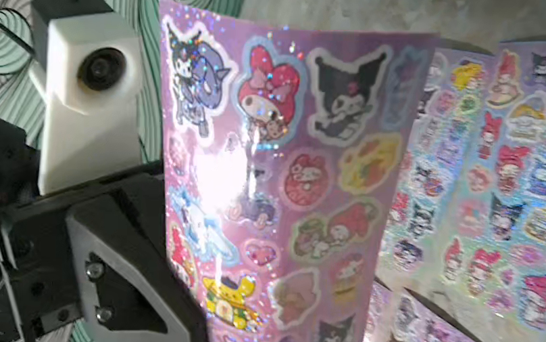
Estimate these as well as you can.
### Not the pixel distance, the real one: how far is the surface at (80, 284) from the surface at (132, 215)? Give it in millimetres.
They're about 45 millimetres apart.

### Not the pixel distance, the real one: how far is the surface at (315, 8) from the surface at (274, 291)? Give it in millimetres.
They're about 423 millimetres apart.

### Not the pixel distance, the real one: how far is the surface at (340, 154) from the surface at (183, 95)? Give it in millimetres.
They're about 46 millimetres apart.

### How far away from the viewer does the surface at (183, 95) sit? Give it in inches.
Somewhere near 5.0 inches.

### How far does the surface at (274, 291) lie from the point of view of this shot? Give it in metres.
0.144 metres, roughly.

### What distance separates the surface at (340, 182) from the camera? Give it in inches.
Its depth is about 5.1 inches.

